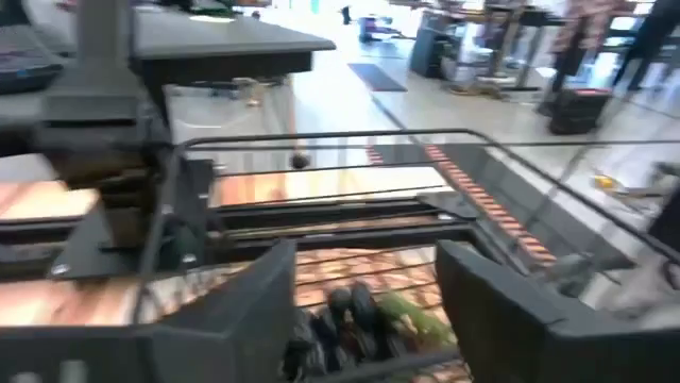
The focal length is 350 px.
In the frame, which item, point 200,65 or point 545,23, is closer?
point 200,65

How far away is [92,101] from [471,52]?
467.2 cm

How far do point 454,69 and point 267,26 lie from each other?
13.117 feet

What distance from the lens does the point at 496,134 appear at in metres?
3.033

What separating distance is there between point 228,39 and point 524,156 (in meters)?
2.614

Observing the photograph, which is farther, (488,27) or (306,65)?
(488,27)

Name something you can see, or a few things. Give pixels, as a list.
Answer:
- green leaf [412, 315]

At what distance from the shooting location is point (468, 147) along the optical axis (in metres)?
2.711

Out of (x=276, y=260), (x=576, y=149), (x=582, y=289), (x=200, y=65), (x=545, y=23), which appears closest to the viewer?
(x=276, y=260)

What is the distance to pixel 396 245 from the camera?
0.387 metres

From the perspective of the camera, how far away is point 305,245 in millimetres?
363

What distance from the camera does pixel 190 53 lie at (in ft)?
1.844

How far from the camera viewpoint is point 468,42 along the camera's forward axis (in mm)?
4197

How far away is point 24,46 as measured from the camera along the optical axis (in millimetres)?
634

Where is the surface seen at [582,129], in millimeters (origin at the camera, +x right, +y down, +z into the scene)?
(2274, -597, 3172)

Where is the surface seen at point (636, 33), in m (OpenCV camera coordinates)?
(3.320, -1.774, 3.797)

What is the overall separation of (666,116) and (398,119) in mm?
2956

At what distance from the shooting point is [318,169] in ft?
1.753
